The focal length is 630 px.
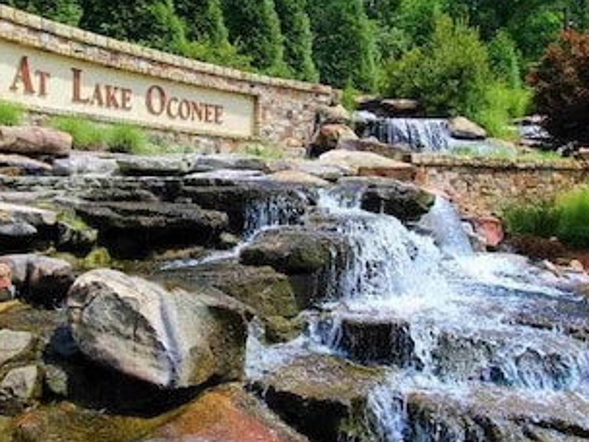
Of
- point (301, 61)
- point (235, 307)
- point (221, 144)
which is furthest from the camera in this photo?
point (301, 61)

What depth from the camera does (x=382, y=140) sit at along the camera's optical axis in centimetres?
1126

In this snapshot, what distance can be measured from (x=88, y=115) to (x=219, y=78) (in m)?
2.49

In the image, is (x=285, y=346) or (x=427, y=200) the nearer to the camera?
(x=285, y=346)

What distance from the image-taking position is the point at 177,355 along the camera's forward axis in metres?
2.68

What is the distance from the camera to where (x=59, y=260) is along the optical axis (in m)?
3.56

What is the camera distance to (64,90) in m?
6.92

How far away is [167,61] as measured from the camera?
8.23 m

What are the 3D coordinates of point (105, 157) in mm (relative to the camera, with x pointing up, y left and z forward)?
(633, 1900, 6098)

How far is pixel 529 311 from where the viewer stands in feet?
15.5

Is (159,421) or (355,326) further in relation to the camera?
(355,326)

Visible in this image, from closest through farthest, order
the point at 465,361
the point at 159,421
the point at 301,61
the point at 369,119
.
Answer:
the point at 159,421 → the point at 465,361 → the point at 369,119 → the point at 301,61

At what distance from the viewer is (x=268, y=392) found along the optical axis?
312cm

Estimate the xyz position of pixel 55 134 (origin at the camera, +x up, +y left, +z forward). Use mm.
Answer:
(821, 2281, 5726)

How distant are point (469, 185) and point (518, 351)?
575 centimetres

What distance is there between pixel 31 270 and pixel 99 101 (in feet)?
14.6

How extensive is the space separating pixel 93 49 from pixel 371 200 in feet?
12.5

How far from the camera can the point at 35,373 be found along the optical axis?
2.66 metres

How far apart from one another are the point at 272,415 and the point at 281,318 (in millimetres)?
1106

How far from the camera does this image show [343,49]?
704 inches

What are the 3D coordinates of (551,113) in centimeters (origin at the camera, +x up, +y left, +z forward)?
(127, -296, 763)

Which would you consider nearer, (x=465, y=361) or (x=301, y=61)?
(x=465, y=361)

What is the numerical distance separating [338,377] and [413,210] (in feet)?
10.5
